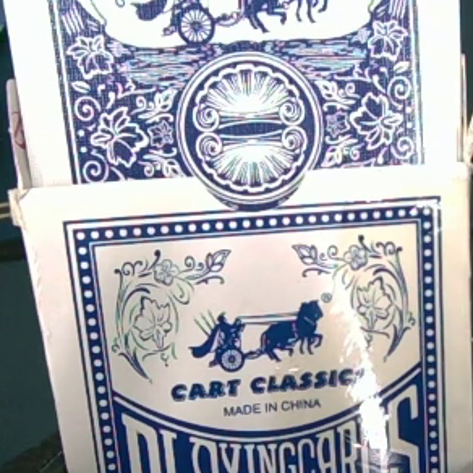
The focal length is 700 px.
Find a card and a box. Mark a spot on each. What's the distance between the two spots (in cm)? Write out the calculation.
Card: pixel (225, 39), depth: about 9.8 cm
Box: pixel (274, 444), depth: about 10.6 cm
Gap across the image: about 5.9 cm
Depth gap = 10.6 - 9.8 = 0.8 cm
Distance = sqrt(gap across the image^2 + depth gap^2) = sqrt(5.9^2 + 0.8^2) = 6.0 cm
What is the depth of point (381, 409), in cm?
10.7
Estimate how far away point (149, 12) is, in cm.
9.7
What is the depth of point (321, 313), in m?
0.10
